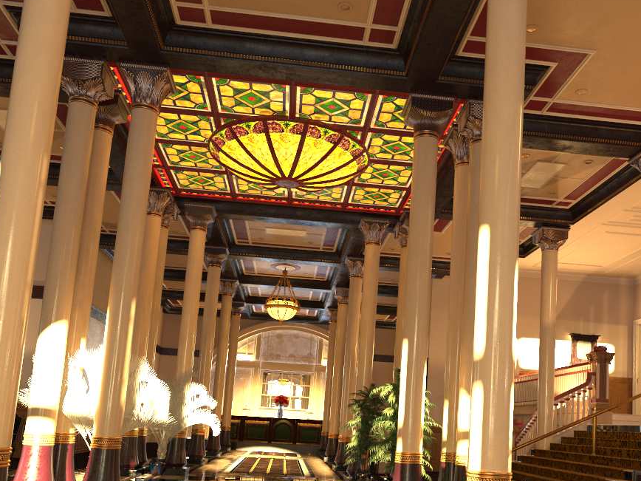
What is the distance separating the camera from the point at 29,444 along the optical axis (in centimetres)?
790

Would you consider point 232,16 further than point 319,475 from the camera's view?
No

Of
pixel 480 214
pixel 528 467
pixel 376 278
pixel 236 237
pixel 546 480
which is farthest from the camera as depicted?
pixel 236 237

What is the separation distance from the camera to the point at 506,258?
17.4ft

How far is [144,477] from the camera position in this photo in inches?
481

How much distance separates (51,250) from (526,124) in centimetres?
721

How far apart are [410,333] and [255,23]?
447 centimetres

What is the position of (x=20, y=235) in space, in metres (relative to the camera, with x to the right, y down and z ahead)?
(-2.32, -0.02, 5.17)

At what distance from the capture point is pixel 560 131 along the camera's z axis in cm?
1038

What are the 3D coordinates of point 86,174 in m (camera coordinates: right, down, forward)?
(-3.15, -0.86, 9.05)

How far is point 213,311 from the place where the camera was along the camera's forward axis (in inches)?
692

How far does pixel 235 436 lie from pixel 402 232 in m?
15.0

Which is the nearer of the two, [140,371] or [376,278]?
[140,371]

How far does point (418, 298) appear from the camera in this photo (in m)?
8.68

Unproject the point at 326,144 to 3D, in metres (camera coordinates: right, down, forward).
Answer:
(0.09, -1.60, 11.29)

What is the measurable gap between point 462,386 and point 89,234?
576cm

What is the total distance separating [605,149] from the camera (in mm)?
10584

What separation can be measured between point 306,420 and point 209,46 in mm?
20053

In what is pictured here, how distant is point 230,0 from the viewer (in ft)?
27.3

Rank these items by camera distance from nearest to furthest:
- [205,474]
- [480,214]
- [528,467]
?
1. [480,214]
2. [528,467]
3. [205,474]

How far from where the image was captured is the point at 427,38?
8.16 m

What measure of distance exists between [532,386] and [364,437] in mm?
7141

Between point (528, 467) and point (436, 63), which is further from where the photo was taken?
point (528, 467)
